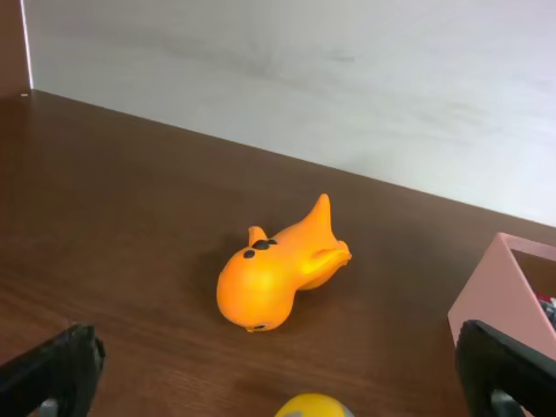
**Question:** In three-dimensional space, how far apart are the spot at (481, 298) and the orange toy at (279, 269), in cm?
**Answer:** approximately 17.5 cm

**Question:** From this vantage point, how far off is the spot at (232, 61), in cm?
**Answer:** approximately 58.5 cm

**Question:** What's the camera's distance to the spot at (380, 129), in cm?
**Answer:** approximately 58.6 cm

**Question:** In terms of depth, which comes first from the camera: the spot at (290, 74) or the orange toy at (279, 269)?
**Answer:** the orange toy at (279, 269)

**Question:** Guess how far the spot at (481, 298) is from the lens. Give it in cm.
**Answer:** approximately 31.4 cm

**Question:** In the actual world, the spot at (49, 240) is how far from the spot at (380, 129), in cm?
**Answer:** approximately 46.8 cm

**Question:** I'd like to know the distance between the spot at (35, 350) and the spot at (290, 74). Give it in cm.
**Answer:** approximately 55.7 cm

